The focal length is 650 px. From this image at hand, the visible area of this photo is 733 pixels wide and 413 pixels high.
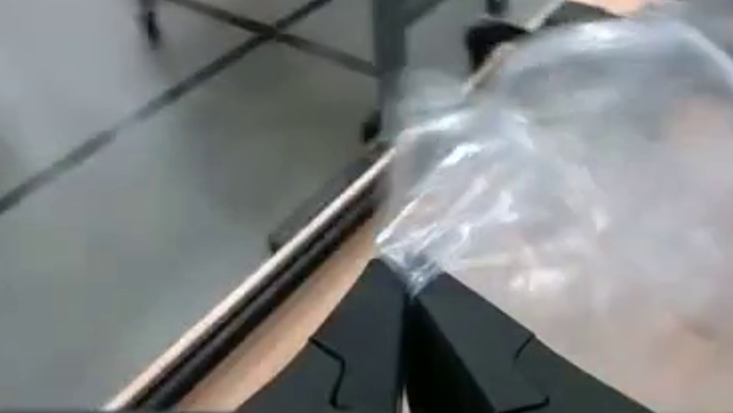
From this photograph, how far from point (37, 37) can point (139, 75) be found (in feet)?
2.158

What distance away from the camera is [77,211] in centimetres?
192.7

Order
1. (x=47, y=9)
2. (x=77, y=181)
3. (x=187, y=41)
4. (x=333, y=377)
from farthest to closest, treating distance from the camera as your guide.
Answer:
(x=47, y=9)
(x=187, y=41)
(x=77, y=181)
(x=333, y=377)

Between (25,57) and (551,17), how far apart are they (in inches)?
96.99

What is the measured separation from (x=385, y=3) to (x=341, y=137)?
53.5cm

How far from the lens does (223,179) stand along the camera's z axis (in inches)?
77.52

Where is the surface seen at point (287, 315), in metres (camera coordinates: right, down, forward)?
(-0.067, 0.091, 0.550)

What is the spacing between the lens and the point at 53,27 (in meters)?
2.783

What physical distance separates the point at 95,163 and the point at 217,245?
0.622 metres

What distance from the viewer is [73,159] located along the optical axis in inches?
83.26

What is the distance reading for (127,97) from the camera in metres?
2.339

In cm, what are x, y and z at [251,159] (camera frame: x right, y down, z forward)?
(-36.2, -14.9, 202.6)

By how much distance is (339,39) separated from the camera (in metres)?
2.512

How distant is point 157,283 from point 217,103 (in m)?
0.806

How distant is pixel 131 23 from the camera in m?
2.738

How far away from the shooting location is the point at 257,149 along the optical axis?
2.055 meters

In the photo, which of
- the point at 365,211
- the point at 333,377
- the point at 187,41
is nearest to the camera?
the point at 333,377

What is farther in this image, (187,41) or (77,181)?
(187,41)

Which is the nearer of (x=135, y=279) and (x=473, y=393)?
(x=473, y=393)

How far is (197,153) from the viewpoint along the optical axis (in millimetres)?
2071

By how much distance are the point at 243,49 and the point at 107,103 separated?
1.831ft

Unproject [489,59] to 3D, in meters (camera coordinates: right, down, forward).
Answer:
(0.155, -0.186, 0.815)

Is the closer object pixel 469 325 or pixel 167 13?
pixel 469 325
